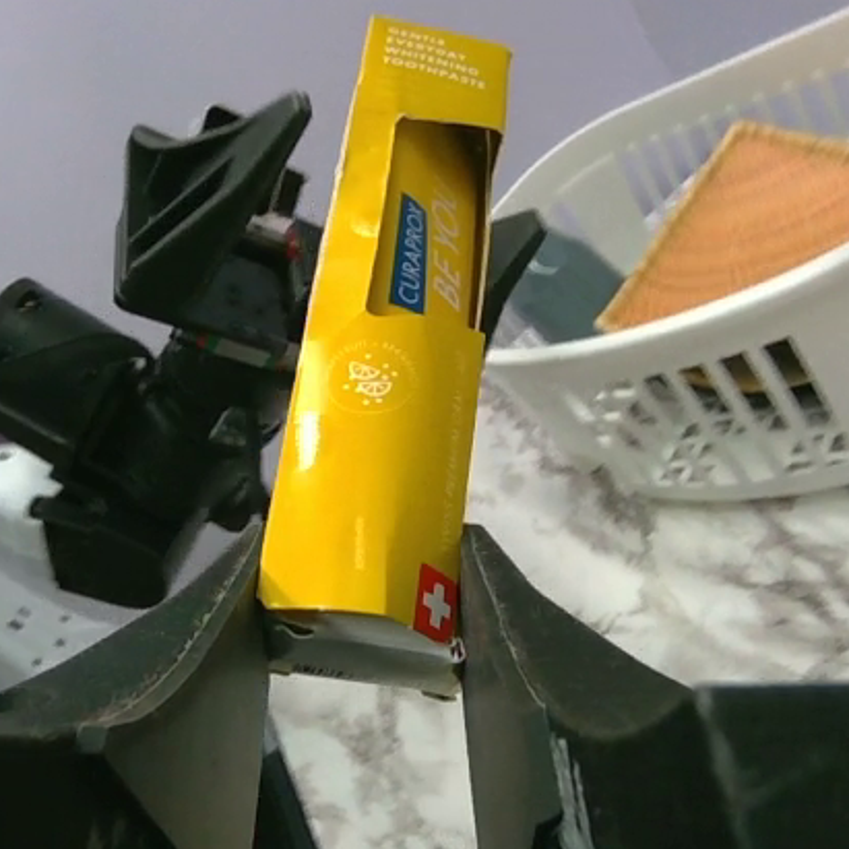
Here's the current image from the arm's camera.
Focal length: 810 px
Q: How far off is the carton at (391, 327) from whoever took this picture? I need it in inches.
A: about 5.8 in
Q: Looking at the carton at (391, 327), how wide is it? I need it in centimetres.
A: about 3.4 cm
